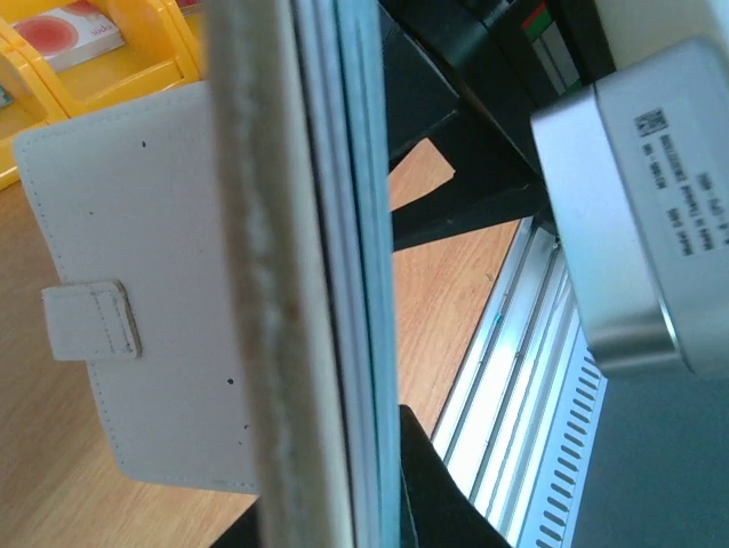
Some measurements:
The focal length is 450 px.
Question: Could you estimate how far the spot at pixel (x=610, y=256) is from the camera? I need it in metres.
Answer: 0.062 metres, roughly.

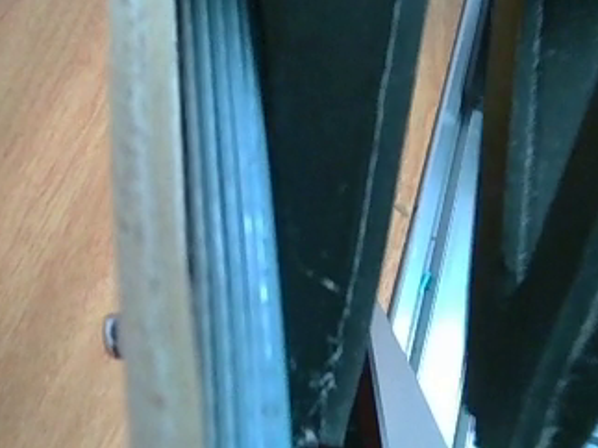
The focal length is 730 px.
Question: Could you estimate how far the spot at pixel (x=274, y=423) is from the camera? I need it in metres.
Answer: 0.055 metres, roughly.

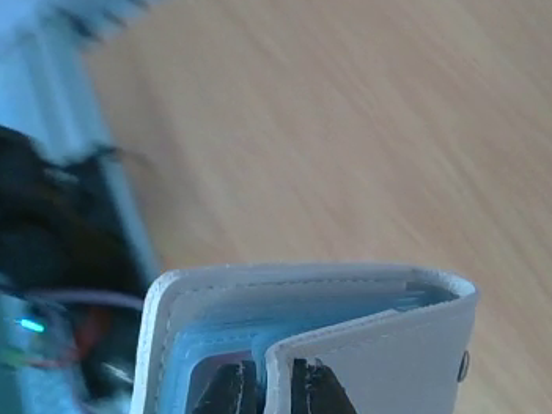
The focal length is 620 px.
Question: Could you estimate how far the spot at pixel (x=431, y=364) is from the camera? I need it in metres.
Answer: 0.136 metres, roughly.

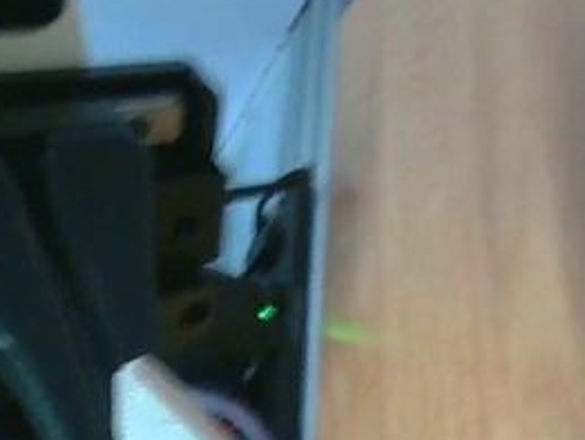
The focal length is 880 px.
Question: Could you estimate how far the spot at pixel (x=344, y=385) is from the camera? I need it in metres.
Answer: 0.365 metres, roughly.

